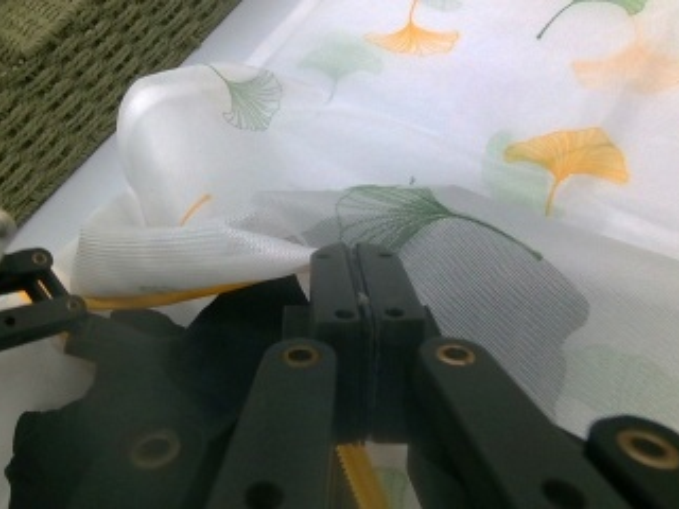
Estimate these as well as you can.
**Question:** How far does the point at column 22, row 223 sit from the point at column 317, row 353 (cm)? Reply in plain English.
**Answer:** roughly 30.4 centimeters

**Question:** Are the camera and the point at column 317, row 353 separated by more than 4 centimeters? Return a boolean.
**Answer:** true

**Question:** How far away does the point at column 404, row 376 sit from the point where this was shot (cm)? Reply in plain English.
**Answer:** Maybe 8.3 centimeters.

**Question:** How far from the camera would you say the point at column 404, row 81 is (cm)? Reply in plain English.
**Answer:** Roughly 26.9 centimeters.

